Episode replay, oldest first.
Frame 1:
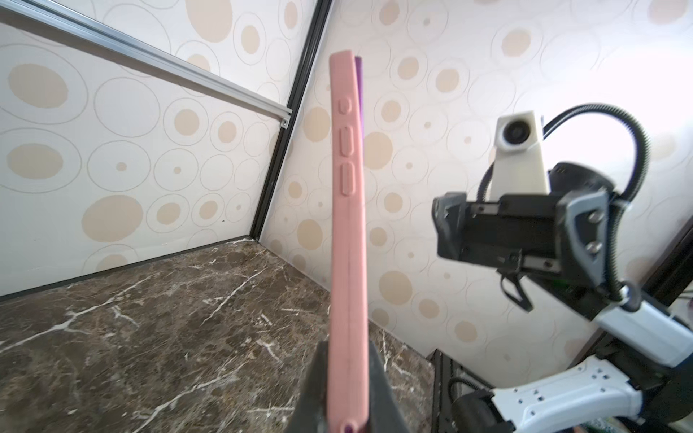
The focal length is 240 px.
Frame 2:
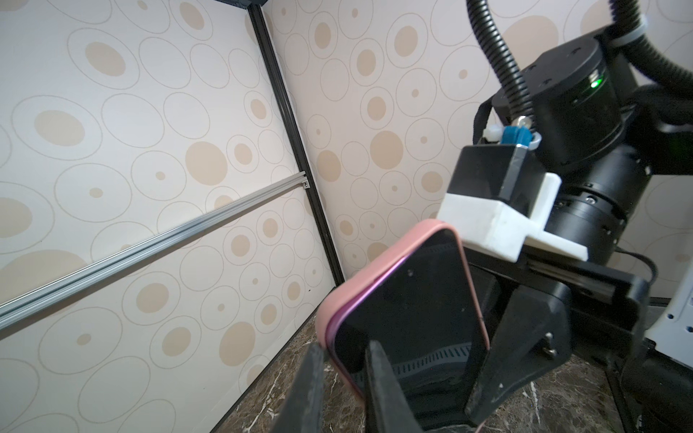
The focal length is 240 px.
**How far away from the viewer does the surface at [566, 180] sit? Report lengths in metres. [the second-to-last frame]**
0.262 m

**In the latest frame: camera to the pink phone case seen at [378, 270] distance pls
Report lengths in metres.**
0.098 m

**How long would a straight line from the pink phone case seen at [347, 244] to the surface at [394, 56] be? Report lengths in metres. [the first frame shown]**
0.779 m

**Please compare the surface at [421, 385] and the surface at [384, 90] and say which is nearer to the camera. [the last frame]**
the surface at [421, 385]

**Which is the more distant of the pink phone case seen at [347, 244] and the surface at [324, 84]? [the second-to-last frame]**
the surface at [324, 84]

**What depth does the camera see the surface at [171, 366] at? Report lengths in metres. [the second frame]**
0.544 m

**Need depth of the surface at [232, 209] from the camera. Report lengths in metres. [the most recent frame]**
0.661 m

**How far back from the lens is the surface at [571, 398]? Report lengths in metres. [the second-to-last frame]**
0.361 m

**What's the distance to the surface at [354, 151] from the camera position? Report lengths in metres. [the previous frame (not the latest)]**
0.085 m

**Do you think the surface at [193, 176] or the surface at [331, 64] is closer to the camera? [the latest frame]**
the surface at [193, 176]

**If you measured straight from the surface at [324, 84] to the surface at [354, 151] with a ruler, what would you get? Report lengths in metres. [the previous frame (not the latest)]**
0.806 m

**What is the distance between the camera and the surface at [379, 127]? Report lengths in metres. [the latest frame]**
0.708 m

